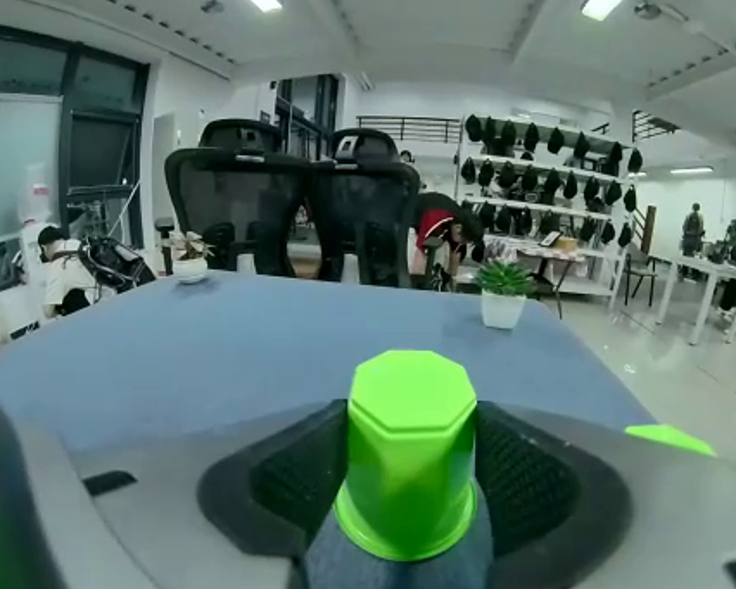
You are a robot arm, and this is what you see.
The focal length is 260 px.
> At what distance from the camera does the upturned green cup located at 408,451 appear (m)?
0.081 m
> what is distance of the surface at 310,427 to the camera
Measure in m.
0.079 m
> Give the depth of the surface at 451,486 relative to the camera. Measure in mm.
86 mm
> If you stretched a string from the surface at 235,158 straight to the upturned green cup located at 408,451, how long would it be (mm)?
943 mm
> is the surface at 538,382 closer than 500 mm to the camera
yep
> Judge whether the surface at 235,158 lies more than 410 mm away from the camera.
yep
